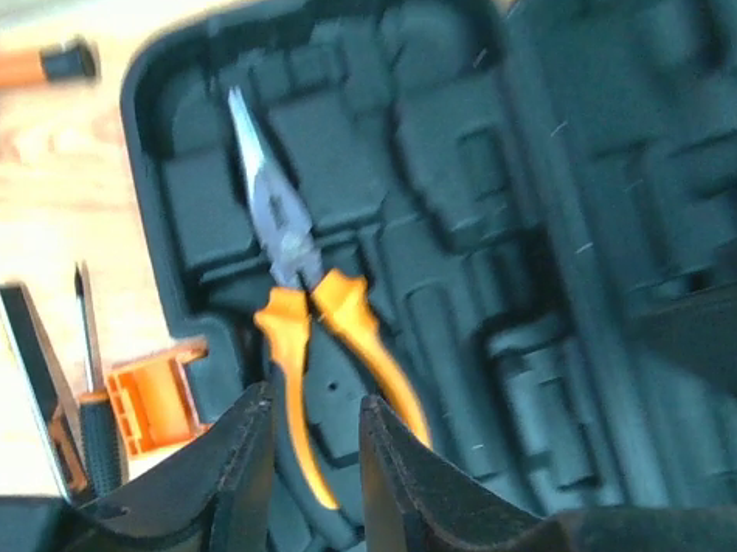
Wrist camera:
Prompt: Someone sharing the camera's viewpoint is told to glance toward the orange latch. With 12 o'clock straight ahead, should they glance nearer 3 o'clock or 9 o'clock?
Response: 9 o'clock

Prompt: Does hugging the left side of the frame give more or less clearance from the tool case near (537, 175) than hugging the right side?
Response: more

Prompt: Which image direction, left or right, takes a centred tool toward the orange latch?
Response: left

